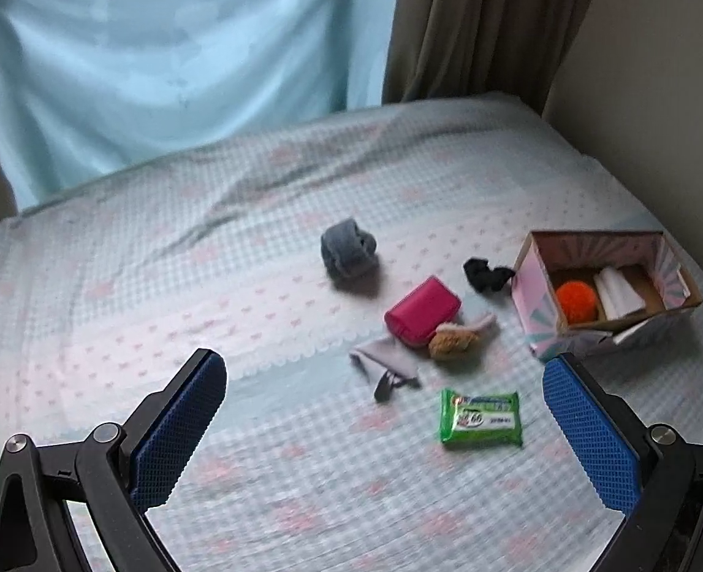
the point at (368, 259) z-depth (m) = 0.58
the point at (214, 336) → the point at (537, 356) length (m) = 0.50
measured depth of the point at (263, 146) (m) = 0.76
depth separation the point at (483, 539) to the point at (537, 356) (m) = 0.16
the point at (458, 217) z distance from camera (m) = 0.71
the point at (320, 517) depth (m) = 0.40
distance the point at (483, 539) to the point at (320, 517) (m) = 0.20
